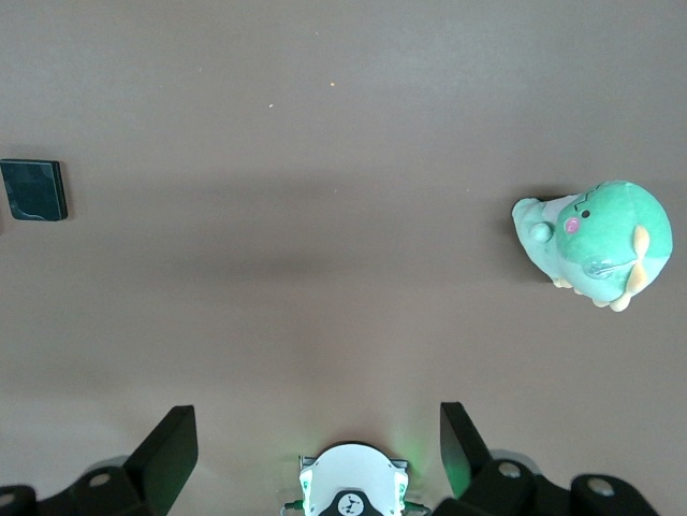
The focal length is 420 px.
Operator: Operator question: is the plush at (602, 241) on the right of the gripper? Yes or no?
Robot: yes
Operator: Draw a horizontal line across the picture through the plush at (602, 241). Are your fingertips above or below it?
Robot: below
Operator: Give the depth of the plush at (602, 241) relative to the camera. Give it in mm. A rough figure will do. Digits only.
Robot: 402
